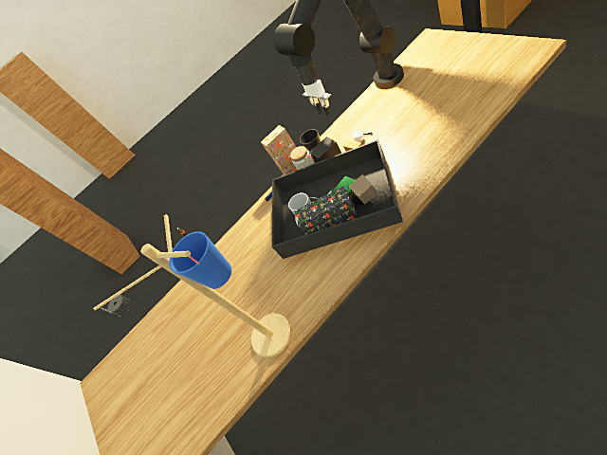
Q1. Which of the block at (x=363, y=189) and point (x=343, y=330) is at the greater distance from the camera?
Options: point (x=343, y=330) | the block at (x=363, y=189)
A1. point (x=343, y=330)

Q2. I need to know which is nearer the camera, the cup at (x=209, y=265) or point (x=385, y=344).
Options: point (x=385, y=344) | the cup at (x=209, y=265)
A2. the cup at (x=209, y=265)

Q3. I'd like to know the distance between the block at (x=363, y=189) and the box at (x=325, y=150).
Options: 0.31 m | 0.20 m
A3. 0.31 m

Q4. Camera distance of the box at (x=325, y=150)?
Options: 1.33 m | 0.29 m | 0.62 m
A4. 1.33 m

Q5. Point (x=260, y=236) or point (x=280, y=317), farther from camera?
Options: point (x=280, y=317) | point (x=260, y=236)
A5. point (x=260, y=236)

